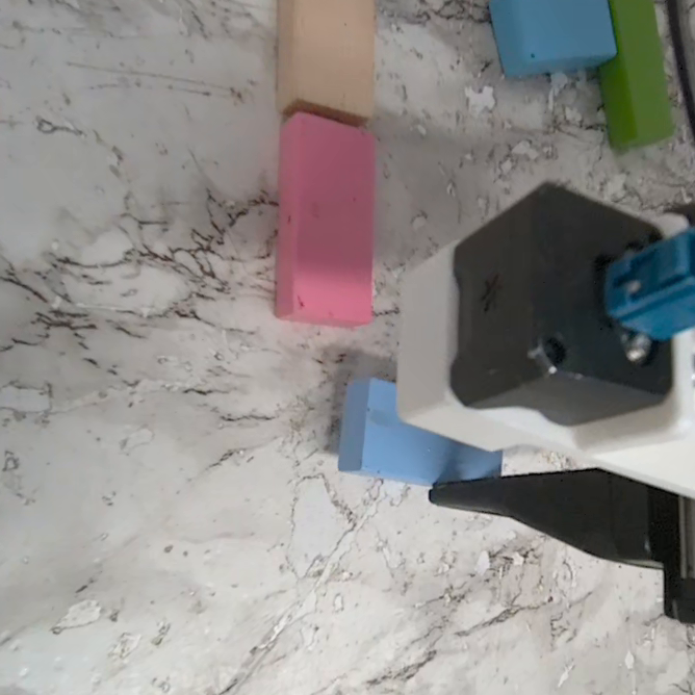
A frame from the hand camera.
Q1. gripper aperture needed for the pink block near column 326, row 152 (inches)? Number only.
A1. 1.2

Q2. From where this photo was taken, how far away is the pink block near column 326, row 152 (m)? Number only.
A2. 0.222

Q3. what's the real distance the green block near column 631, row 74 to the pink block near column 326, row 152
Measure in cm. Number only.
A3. 16.1

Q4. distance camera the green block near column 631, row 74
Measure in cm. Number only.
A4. 30.6

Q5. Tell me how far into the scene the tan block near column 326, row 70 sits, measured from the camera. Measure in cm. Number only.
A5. 22.5

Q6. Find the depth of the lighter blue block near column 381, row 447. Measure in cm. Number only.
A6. 22.1

